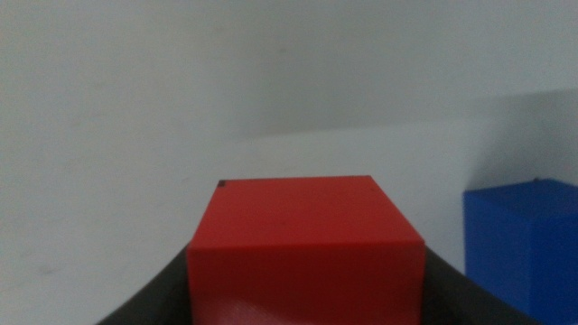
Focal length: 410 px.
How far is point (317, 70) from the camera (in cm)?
19.1
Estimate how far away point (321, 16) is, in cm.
18.8
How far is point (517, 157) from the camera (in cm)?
20.9
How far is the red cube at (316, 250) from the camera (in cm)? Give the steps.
Physical span ≈ 5.7 cm
Opposite edges: (187, 250), (424, 250)
Span in the image = 424 - 187 = 237 px
Depth = focal length * physical span / span in the image = 410 * 5.7 / 237 = 9.9 cm
